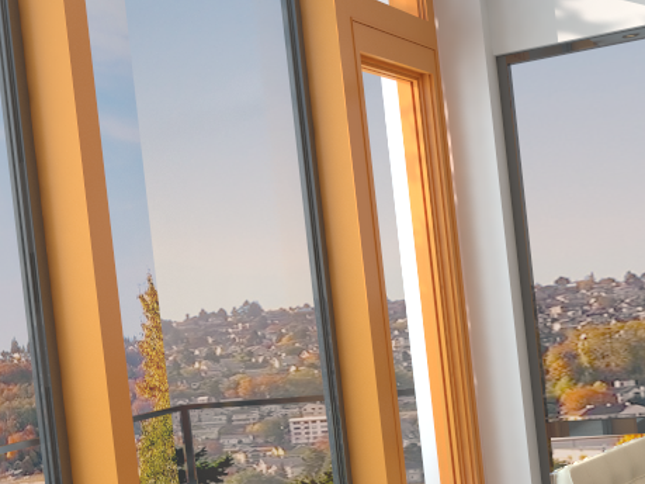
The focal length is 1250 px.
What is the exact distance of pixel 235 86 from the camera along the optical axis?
4.95m

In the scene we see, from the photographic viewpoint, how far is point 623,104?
643cm

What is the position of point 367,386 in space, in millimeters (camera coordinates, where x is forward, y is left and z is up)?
(5382, -194, -624)

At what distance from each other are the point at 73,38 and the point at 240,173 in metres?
1.33

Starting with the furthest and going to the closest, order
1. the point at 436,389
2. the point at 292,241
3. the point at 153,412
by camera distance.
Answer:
1. the point at 436,389
2. the point at 292,241
3. the point at 153,412

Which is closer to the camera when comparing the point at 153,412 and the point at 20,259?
the point at 20,259

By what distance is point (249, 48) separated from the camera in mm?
5100

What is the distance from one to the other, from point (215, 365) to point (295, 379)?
638mm

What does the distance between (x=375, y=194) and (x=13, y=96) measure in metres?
2.49

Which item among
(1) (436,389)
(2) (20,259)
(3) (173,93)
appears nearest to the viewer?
(2) (20,259)

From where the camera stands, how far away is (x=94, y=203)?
12.1ft

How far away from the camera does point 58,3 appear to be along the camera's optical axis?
367 cm

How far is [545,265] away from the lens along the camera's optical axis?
6.60m

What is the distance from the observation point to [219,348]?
4.60 m

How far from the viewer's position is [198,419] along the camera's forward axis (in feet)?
14.5

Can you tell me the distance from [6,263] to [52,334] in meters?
0.26

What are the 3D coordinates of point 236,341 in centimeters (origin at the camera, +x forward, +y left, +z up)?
(472, 33, -38)

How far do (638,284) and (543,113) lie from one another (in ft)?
3.33

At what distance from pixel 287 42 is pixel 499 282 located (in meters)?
1.84

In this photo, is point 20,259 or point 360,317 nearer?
point 20,259

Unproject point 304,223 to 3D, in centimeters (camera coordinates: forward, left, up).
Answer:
(536, 8, 8)

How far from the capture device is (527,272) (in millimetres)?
6606

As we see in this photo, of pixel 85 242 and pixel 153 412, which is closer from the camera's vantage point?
pixel 85 242
